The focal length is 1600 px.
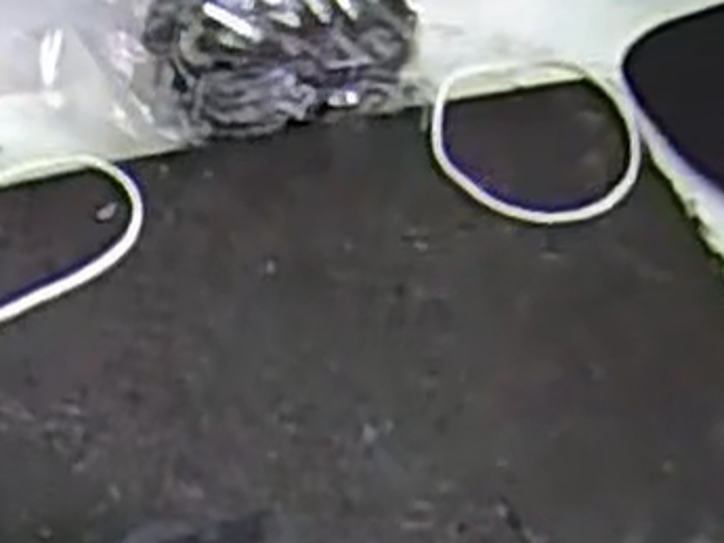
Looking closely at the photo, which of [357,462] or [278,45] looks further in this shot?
[278,45]

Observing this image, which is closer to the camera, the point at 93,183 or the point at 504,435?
the point at 504,435

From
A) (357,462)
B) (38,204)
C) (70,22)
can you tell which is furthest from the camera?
(70,22)

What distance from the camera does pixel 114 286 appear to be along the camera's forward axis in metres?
0.35

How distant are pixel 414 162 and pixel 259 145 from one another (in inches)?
1.47

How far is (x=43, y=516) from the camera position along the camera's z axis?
1.010 feet

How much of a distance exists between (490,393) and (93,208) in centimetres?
10.4

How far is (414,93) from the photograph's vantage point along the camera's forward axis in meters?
0.39

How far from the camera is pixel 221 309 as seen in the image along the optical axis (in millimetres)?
345

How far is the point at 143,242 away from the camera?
35.4cm

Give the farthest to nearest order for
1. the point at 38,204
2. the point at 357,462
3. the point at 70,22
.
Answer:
1. the point at 70,22
2. the point at 38,204
3. the point at 357,462

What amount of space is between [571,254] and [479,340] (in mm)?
35

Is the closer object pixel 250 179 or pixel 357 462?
pixel 357 462

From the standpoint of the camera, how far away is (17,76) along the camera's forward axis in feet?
1.35

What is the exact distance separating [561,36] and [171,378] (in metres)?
0.17

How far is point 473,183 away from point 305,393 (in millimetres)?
70

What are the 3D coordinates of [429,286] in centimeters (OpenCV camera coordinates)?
(1.4, 0.3, 35.2)

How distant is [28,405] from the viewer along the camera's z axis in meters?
0.33

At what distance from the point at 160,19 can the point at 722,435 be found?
172 millimetres

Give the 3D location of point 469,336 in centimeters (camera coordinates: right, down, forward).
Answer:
(2.3, 1.4, 34.4)

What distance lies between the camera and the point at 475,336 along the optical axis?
13.55 inches

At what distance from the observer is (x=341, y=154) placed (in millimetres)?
387

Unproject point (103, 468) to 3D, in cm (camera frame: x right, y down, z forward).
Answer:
(-5.2, 4.0, 31.8)
